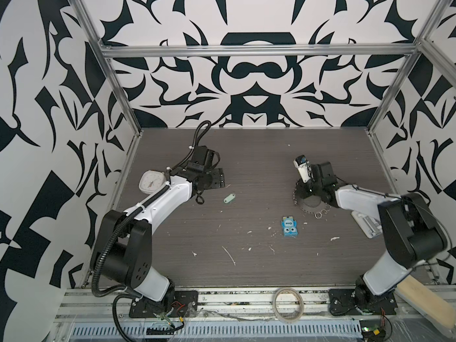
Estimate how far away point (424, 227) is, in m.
0.508
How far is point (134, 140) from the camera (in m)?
1.249
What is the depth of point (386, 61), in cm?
100.0
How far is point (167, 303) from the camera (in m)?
0.661
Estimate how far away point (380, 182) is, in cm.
107.9
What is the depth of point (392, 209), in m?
0.497
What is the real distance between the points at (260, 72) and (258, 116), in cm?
24.0
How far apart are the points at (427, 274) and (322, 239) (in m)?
0.346
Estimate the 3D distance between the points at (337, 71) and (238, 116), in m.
0.485
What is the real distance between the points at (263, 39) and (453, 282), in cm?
105.3
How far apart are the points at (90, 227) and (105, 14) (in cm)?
75.9
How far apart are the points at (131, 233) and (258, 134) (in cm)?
87.0
